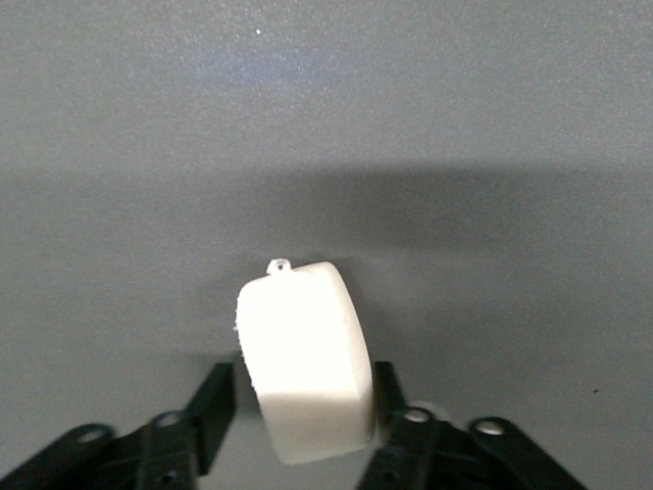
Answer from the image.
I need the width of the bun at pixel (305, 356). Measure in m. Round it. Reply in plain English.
The estimated width of the bun at pixel (305, 356) is 0.04 m.
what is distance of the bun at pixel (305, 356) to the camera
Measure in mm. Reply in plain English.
The camera sees the bun at pixel (305, 356) at a depth of 128 mm.
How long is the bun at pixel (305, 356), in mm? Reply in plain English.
At its longest, the bun at pixel (305, 356) measures roughly 69 mm.
